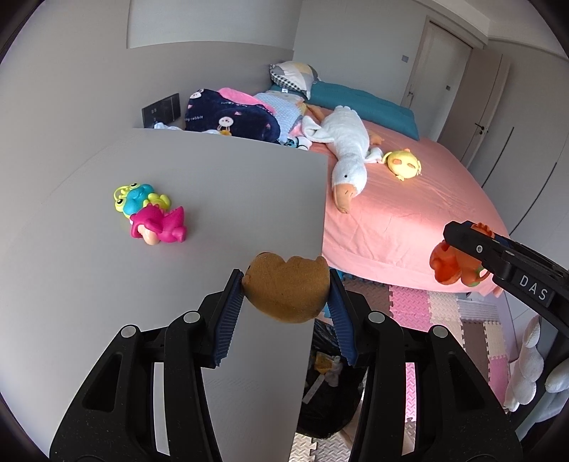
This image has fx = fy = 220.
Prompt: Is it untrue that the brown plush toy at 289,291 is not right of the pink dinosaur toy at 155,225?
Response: Yes

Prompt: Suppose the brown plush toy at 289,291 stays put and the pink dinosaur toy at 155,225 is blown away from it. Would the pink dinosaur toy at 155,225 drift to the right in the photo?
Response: No

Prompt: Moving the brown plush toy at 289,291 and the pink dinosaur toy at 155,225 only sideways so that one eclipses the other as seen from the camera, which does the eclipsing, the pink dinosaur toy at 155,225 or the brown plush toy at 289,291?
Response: The brown plush toy

